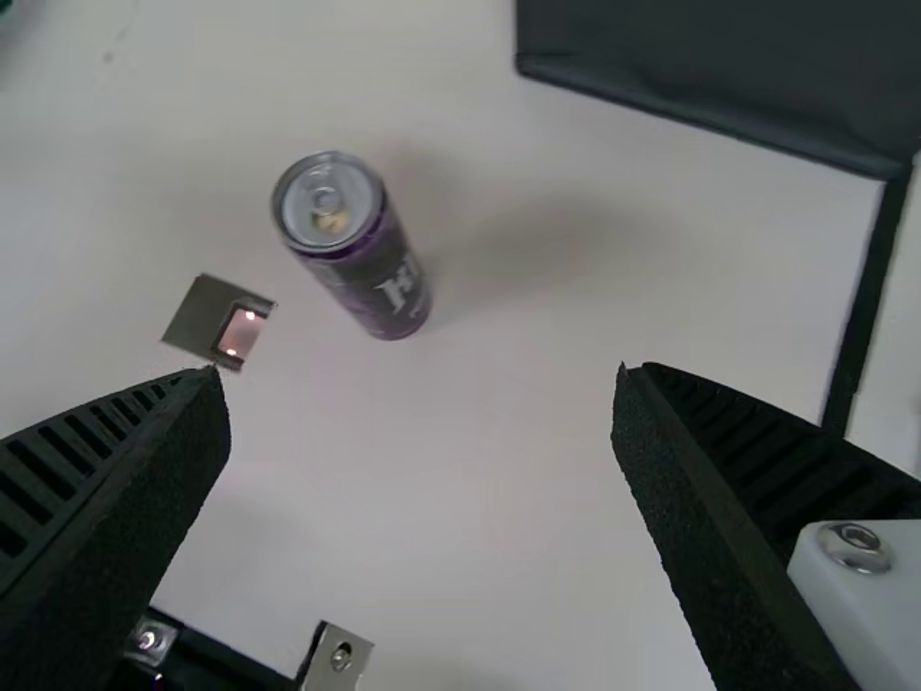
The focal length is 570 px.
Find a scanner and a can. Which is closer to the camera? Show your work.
Scanner: pixel (202, 321), depth ≈ 42.1 cm
Can: pixel (354, 252), depth ≈ 26.8 cm
Comparison: 26.8 < 42.1
Answer: can
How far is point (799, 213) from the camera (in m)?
0.40
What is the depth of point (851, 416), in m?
0.36
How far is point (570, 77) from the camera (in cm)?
43.4
